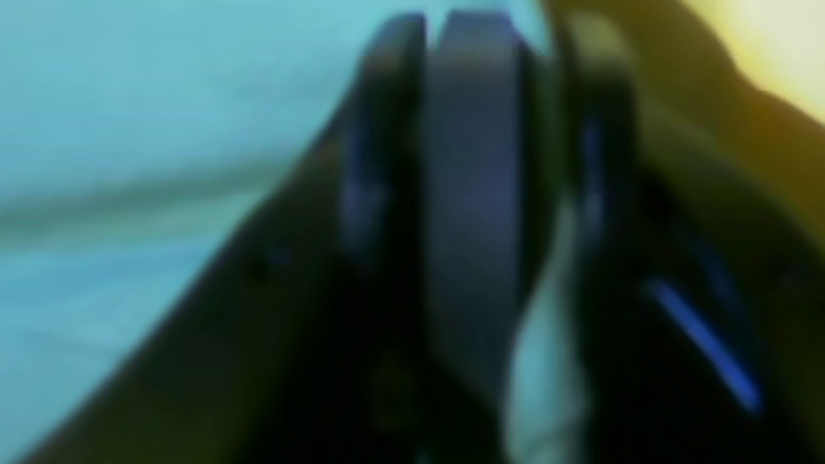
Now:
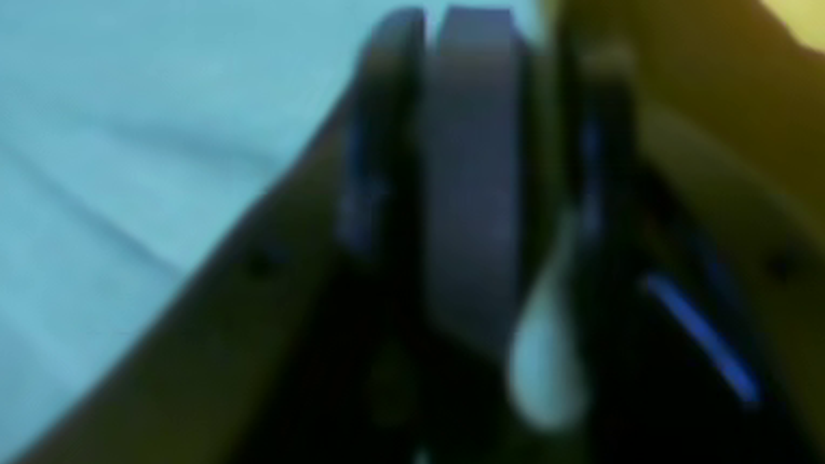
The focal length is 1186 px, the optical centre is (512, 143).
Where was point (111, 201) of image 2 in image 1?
out of view
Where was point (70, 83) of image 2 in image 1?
out of view
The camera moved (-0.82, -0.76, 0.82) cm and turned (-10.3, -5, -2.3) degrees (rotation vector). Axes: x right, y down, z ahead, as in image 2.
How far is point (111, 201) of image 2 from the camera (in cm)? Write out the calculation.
Match in image 1: out of view, so can't triangulate
Depth by eye ≈ 15.6 cm
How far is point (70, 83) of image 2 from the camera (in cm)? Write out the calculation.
Match in image 1: out of view, so can't triangulate
Depth by eye ≈ 15.8 cm
